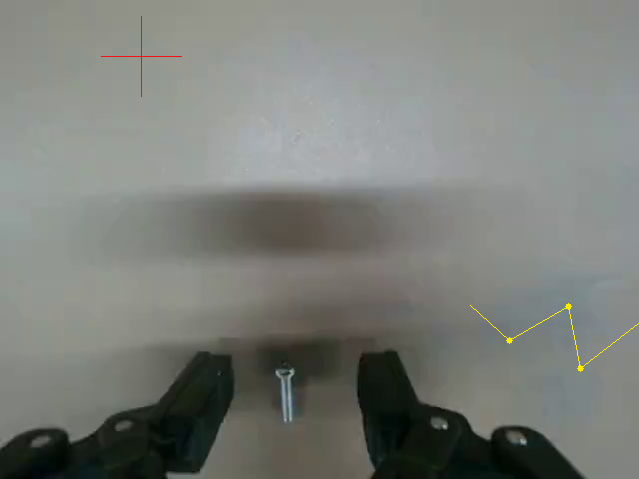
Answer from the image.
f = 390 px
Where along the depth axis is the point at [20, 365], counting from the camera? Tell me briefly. 18 centimetres.
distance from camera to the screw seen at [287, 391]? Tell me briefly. Roughly 18 centimetres from the viewpoint.
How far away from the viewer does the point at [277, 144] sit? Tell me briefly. Close to 17 centimetres.
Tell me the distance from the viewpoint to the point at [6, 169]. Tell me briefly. Somewhere near 16 centimetres.
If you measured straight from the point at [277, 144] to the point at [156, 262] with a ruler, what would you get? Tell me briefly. About 8 centimetres apart.
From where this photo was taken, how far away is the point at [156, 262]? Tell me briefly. It's about 17 centimetres away.
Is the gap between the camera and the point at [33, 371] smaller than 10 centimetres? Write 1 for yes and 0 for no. 0
